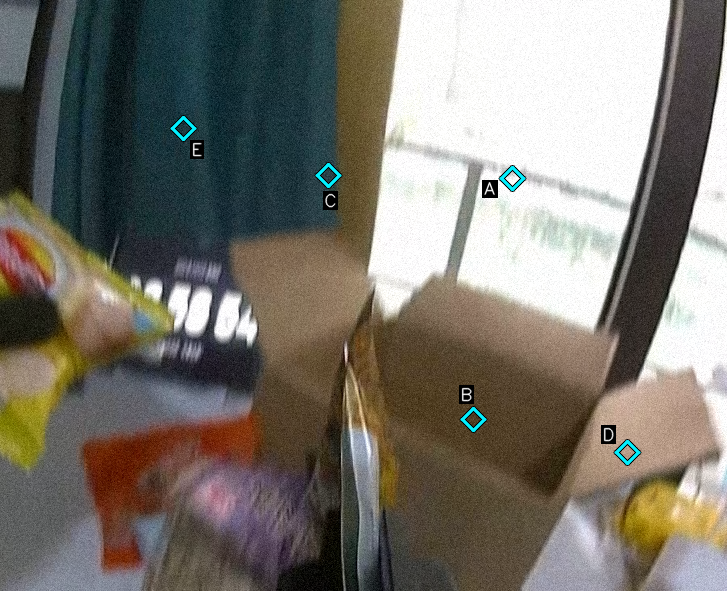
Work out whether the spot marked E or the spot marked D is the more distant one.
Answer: the spot marked E
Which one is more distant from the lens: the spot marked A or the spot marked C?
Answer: the spot marked A
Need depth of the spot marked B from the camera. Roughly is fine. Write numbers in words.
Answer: fifty-seven centimetres
